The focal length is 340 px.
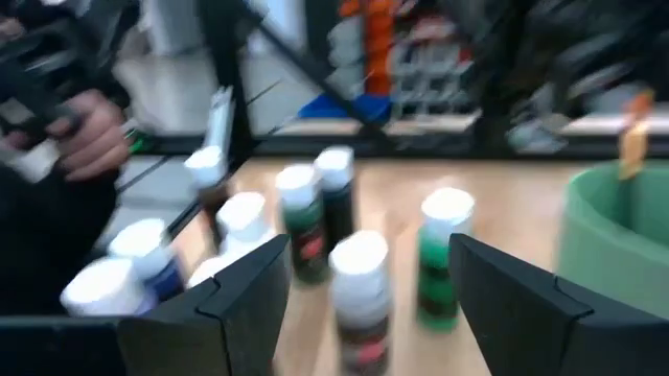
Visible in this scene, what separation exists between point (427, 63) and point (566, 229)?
6.489 feet

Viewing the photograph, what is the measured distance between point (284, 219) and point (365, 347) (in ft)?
0.363

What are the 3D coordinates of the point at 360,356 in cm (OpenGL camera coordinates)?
(1.3, -9.2, -18.6)

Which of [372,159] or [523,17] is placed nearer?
[523,17]

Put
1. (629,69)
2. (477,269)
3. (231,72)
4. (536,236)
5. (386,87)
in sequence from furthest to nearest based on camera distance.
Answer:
1. (386,87)
2. (231,72)
3. (536,236)
4. (629,69)
5. (477,269)

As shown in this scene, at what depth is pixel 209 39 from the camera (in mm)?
431

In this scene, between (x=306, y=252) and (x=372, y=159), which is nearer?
(x=306, y=252)

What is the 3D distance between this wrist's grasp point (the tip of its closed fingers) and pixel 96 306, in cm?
14.1

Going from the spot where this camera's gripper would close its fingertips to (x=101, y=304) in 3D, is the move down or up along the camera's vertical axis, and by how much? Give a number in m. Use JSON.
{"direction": "down", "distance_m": 0.036}

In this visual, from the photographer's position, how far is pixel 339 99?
0.451 m

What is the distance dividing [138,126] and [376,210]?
0.468 meters

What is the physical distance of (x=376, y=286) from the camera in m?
0.170

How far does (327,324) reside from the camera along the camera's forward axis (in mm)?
253

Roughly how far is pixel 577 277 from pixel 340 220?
0.164 m

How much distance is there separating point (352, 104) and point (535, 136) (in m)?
0.251

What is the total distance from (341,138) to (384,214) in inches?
7.11

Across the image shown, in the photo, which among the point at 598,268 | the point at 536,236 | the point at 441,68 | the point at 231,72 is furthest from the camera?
the point at 441,68

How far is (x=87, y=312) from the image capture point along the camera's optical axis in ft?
0.530

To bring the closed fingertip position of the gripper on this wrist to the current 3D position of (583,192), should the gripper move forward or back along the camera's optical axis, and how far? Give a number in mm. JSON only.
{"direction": "forward", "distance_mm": 66}

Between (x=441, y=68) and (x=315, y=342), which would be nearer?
(x=315, y=342)

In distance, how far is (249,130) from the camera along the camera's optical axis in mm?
501

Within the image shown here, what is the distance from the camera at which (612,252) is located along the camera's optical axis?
0.135 m

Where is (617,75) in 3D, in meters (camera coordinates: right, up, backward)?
(0.193, 0.079, -0.231)

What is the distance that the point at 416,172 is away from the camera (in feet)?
1.475

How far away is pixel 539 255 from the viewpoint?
0.298 metres

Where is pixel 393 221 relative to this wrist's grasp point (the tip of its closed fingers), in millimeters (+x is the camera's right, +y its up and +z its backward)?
(50, -15, -250)

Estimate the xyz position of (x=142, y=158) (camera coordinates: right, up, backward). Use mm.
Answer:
(-324, 53, -564)
